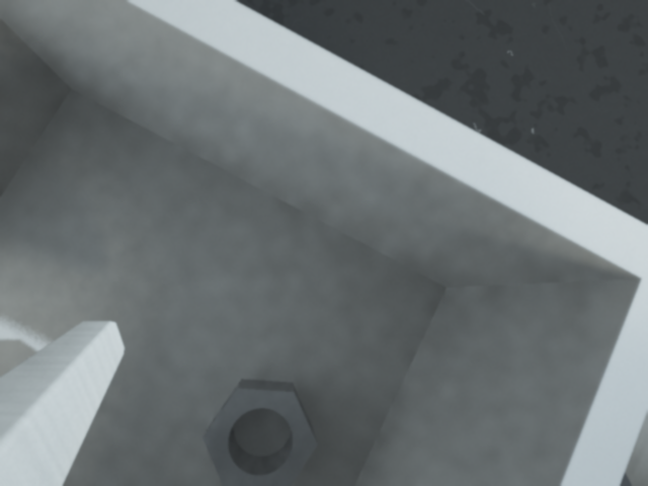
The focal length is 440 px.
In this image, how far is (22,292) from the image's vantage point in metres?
0.125

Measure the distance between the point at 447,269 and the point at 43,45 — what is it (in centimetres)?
11.2

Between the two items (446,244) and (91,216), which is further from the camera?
(91,216)

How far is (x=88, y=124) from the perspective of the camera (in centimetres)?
13.2

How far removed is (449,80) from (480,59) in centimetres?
1.4

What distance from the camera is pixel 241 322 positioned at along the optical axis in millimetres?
130

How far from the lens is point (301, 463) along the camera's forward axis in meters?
0.114

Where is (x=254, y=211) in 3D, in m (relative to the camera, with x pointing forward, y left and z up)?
(0.134, 0.021, 0.010)

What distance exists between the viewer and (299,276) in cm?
13.3

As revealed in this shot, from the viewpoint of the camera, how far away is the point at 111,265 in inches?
5.05

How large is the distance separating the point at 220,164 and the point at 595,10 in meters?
0.144

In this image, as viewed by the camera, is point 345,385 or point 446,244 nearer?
point 446,244

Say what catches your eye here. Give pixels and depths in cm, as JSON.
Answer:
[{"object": "bin", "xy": [304, 259], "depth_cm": 13.4}]

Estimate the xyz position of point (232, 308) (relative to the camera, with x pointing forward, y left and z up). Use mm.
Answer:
(130, 27, -19)

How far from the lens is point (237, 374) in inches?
5.05

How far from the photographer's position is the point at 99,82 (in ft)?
0.359

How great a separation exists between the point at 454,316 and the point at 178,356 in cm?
7.9

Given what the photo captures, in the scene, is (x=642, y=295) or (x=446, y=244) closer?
(x=642, y=295)
